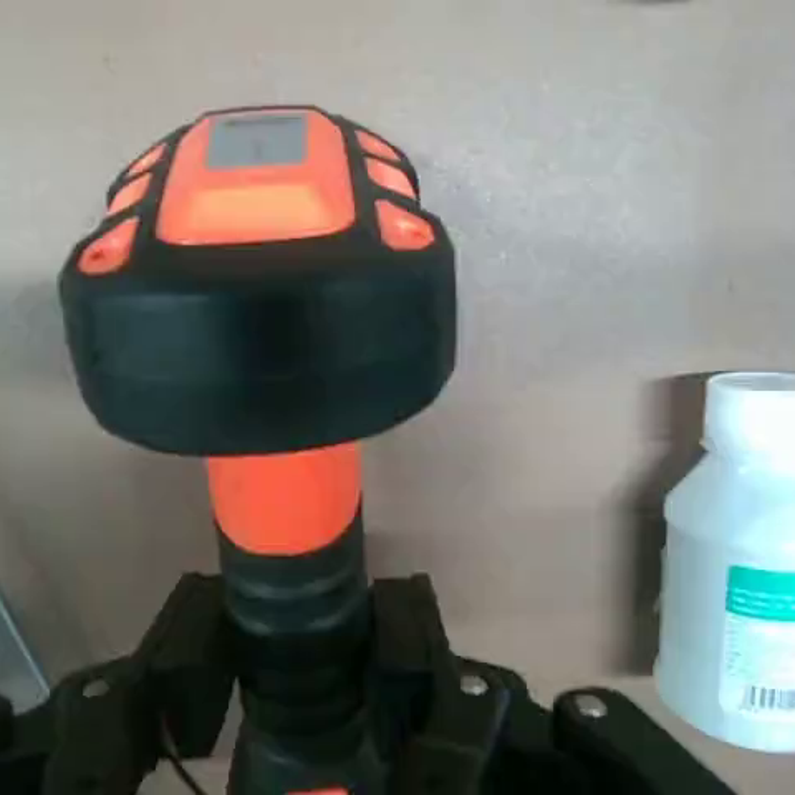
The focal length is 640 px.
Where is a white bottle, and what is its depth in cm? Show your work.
Pixel: (764, 565)
Endpoints: (748, 750), (768, 372)
Apparent size = √((768 - 748)² + (750 - 372)²) = 379 px
Real size ≈ 10.4 cm
Distance from the camera = focal length × real size / apparent size = 640 × 10.4 / 379 = 17.6 cm
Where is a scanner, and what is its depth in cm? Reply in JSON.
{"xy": [267, 282], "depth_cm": 8.0}
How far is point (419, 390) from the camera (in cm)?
9.0
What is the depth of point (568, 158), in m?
0.178
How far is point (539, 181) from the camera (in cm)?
17.9
